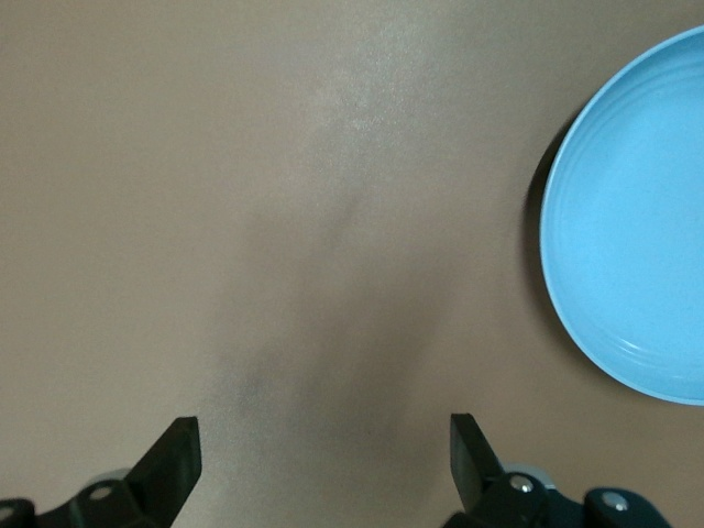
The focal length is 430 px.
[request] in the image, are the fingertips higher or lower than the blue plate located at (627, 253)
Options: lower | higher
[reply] lower
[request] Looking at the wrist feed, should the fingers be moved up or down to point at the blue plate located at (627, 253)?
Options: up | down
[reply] up
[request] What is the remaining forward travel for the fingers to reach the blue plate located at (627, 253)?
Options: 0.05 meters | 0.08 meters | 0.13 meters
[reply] 0.08 meters
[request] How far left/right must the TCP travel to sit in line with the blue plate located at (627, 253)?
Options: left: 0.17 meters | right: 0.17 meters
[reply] right: 0.17 meters
